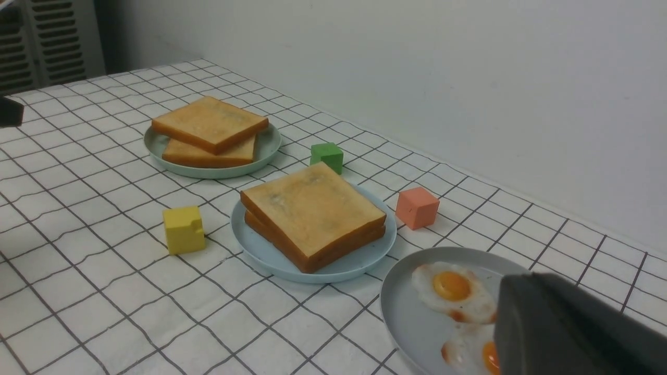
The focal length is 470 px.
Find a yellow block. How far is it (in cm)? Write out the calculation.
Location: (184, 227)
Edge pixels: (180, 208), (187, 252)
Size in pixels = √((187 - 180)² + (252 - 208)²) = 45 px
True size ≈ 4.7 cm
Depth = focal length × true size / size in pixels = 470 × 4.7 / 45 = 49.1 cm
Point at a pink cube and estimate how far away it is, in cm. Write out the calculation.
Location: (418, 203)
Edge pixels: (412, 229), (421, 187)
Size in pixels = √((421 - 412)² + (229 - 187)²) = 43 px
True size ≈ 5.5 cm
Depth = focal length × true size / size in pixels = 470 × 5.5 / 43 = 60.1 cm
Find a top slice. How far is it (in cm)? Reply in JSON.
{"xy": [211, 125], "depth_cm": 66.7}
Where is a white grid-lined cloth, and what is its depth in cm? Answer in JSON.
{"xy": [116, 309], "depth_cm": 42.4}
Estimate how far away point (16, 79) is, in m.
1.049
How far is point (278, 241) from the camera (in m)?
0.499
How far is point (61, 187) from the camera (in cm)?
56.8
